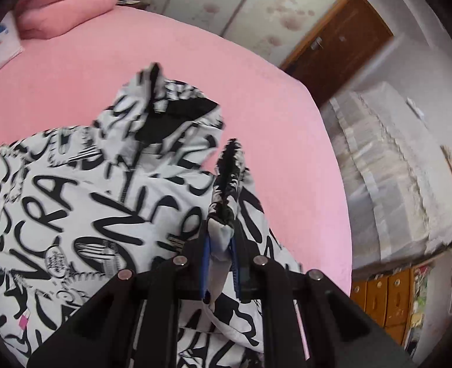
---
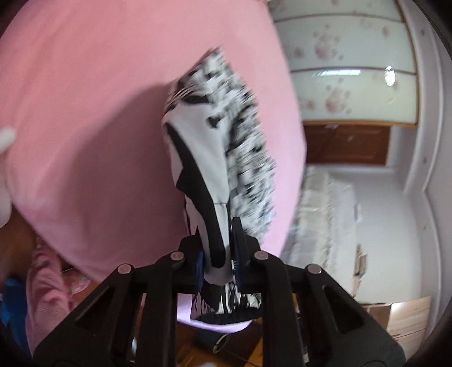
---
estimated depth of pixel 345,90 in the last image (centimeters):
165.6
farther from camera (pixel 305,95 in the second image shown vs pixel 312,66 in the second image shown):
pixel 305,95 in the second image shown
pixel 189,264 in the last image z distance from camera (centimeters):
7.8
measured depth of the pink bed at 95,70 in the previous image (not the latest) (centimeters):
36.2
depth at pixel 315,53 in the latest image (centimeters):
153.6
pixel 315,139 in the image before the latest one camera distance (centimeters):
66.4
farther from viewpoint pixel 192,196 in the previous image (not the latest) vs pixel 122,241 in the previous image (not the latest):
pixel 192,196 in the previous image (not the latest)
